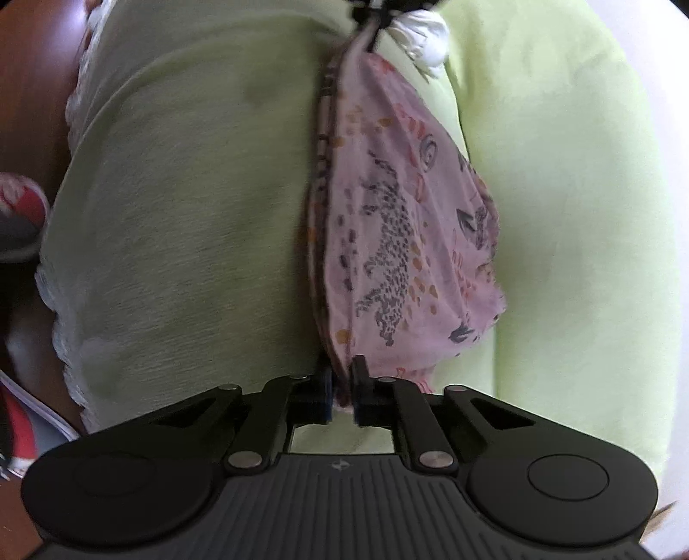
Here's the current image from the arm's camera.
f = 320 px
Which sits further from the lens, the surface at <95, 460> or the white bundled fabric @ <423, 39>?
The white bundled fabric @ <423, 39>
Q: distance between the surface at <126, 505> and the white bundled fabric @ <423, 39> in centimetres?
43.6 cm
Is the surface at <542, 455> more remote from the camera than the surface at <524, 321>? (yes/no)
No
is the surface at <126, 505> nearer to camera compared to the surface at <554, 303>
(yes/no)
Yes
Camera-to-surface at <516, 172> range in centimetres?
44.5 cm
